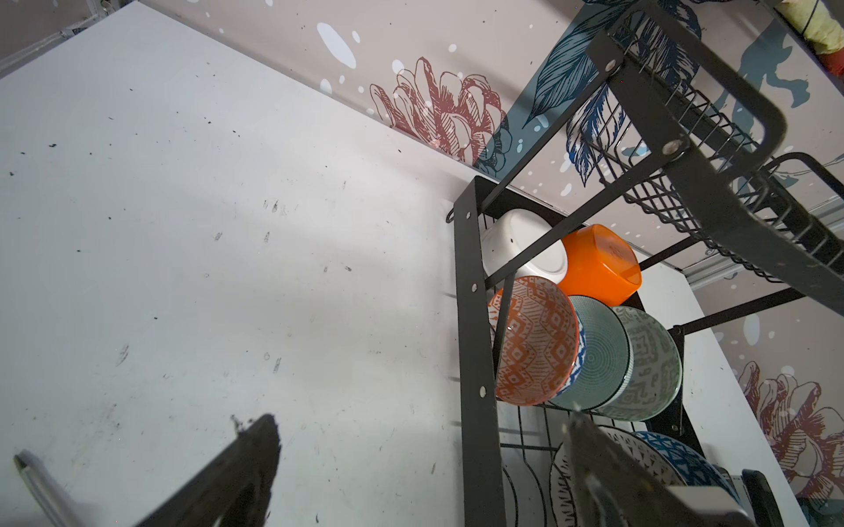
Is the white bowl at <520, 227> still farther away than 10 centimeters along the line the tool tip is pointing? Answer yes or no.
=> Yes
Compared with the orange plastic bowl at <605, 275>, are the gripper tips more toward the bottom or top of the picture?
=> Bottom
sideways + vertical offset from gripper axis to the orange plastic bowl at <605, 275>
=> 23.1 centimeters right, 9.5 centimeters down
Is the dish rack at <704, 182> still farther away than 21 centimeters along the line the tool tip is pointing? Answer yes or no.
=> No
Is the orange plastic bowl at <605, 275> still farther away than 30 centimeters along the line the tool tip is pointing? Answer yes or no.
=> No
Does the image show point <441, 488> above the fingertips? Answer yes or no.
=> No
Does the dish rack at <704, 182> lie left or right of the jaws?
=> right
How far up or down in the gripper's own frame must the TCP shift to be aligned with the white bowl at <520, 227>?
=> 4.3 centimeters down
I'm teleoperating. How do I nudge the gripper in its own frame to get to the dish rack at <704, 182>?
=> 14.8 centimeters right, 5.2 centimeters up, 8.9 centimeters forward
